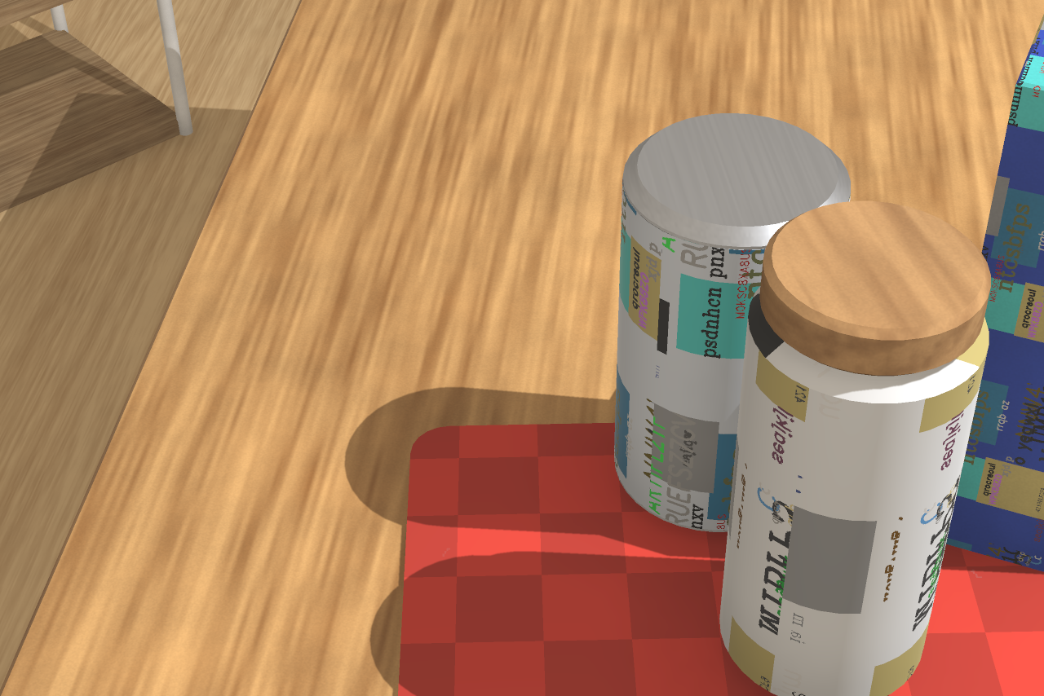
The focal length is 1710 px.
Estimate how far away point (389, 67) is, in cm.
77.8
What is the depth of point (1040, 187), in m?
0.45
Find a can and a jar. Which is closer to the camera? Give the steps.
Can: pixel (700, 297), depth ≈ 48.5 cm
Jar: pixel (850, 446), depth ≈ 42.3 cm
Comparison: 42.3 < 48.5
Closer: jar
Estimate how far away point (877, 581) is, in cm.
45.5
